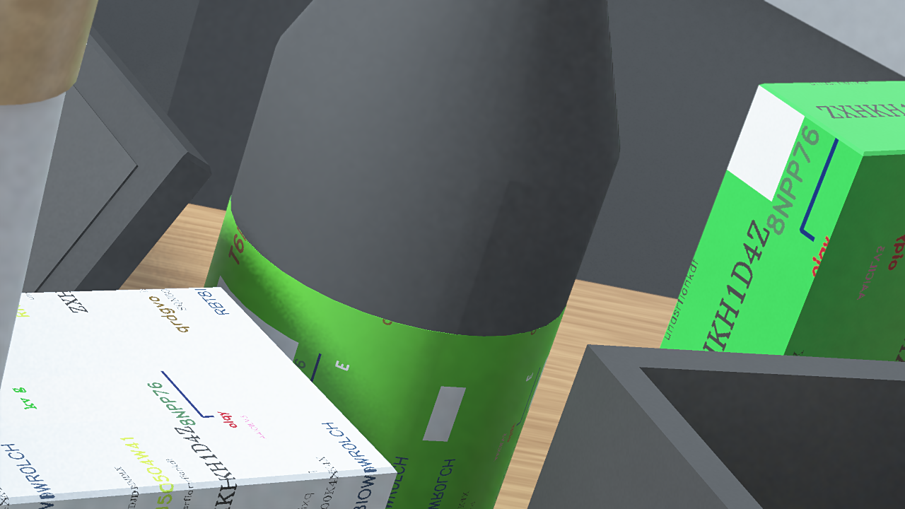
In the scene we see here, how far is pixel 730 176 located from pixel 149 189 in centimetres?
21.6

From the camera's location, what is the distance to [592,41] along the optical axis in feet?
1.84

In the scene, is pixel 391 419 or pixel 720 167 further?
pixel 720 167

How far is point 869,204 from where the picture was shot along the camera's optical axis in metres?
0.68

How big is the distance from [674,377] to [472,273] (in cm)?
5.0

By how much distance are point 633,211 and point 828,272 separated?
257.3 centimetres

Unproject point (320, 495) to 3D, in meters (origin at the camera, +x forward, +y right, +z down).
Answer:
(0.472, -0.023, 0.041)

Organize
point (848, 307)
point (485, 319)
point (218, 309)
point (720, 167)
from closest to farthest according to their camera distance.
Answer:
point (218, 309)
point (485, 319)
point (848, 307)
point (720, 167)

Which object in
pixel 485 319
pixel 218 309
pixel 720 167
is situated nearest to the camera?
pixel 218 309

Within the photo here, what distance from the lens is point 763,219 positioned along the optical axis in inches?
27.07

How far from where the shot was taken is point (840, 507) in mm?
573

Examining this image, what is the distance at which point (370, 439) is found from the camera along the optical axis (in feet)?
1.88

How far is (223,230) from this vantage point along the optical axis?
0.59 metres

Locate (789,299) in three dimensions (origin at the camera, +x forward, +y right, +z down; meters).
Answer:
(0.683, 0.083, 0.011)

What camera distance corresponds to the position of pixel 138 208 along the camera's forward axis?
1.705ft

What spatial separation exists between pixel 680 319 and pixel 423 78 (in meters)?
0.18

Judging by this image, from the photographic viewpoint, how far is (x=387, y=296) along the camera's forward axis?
56.0cm

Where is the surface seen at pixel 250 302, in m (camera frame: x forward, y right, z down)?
(0.575, -0.042, 0.010)

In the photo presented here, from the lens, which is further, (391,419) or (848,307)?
(848,307)

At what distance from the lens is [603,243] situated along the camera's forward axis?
3136mm

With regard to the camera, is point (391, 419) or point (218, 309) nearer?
point (218, 309)

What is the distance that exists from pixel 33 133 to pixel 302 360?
30.0 cm

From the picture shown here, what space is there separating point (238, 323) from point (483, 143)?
0.07m
